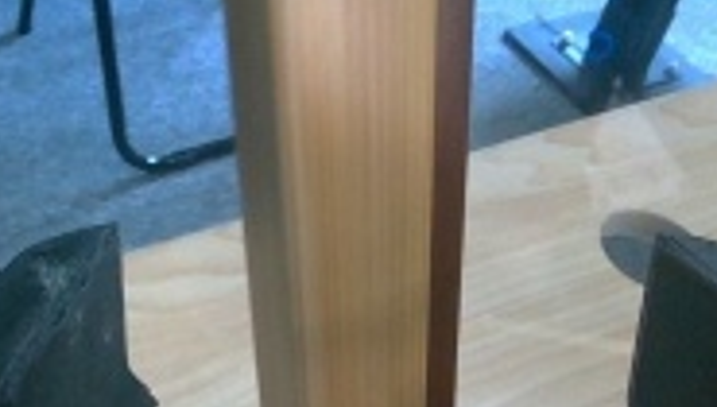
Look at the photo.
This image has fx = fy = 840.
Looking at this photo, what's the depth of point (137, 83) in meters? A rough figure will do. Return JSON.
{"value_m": 1.31}
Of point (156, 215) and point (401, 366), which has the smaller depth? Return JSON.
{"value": "point (401, 366)"}
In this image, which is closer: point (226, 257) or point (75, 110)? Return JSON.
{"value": "point (226, 257)"}
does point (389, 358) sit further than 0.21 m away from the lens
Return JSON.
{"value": false}
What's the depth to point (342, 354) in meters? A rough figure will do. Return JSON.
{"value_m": 0.09}
